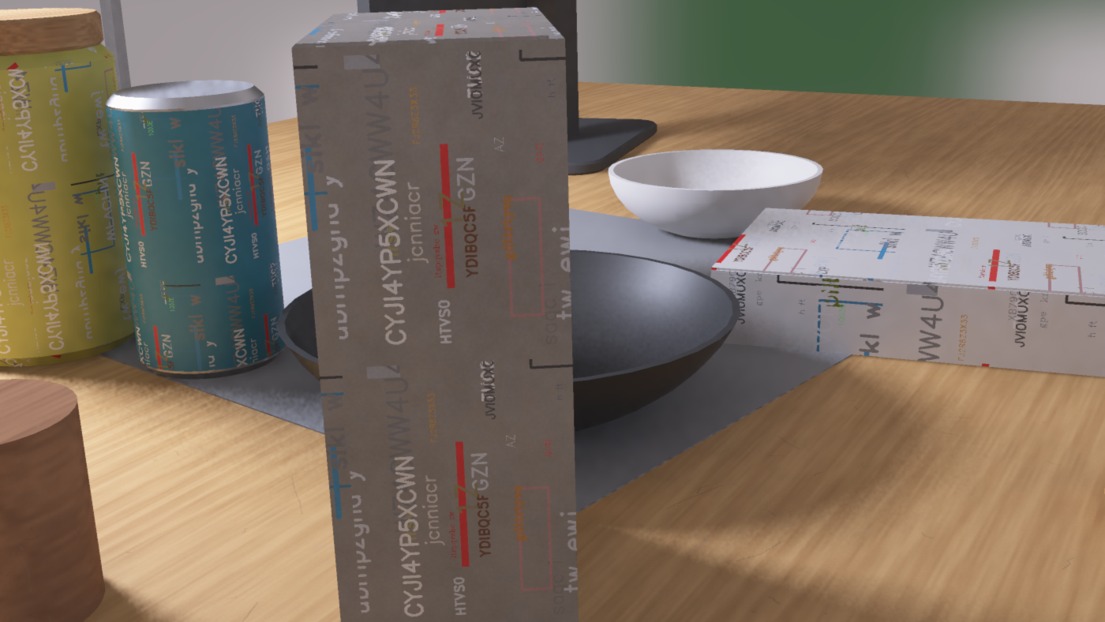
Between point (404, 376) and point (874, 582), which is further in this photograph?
point (874, 582)

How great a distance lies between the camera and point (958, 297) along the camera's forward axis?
0.539 m

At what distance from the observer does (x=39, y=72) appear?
0.540 meters

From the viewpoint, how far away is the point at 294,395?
531mm

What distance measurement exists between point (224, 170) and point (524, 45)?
280mm

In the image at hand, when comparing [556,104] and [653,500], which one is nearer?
[556,104]

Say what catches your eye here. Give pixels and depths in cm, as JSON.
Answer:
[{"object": "bowl", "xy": [712, 174], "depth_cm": 84.3}]

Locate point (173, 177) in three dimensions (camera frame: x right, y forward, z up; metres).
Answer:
(-0.156, 0.523, 0.055)

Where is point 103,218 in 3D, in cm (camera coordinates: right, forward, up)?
(-20.3, 57.5, 4.2)

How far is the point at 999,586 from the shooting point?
1.211ft

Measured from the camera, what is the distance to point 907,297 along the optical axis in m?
0.546

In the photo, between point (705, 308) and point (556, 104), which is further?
point (705, 308)

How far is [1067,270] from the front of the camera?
0.554 metres

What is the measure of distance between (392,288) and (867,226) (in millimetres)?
398

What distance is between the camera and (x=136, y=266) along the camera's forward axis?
54.4 centimetres

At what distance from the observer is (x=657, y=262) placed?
0.568m

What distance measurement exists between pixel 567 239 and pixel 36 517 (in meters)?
0.168

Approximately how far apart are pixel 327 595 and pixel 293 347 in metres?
0.120
